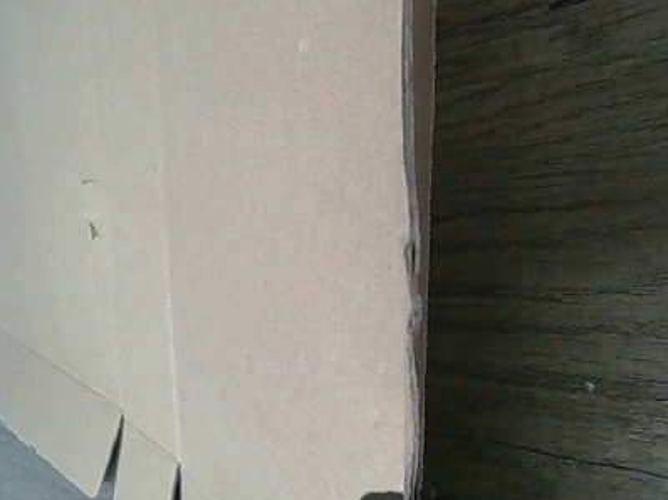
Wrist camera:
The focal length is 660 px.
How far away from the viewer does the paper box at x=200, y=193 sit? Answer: About 29.7 centimetres.
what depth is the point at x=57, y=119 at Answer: 39.1 centimetres from the camera.
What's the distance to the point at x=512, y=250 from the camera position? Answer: That's 18.4 centimetres.
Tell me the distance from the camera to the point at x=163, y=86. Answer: That's 31.2 centimetres.
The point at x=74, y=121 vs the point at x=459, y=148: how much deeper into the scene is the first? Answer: Estimated 18.3 centimetres.
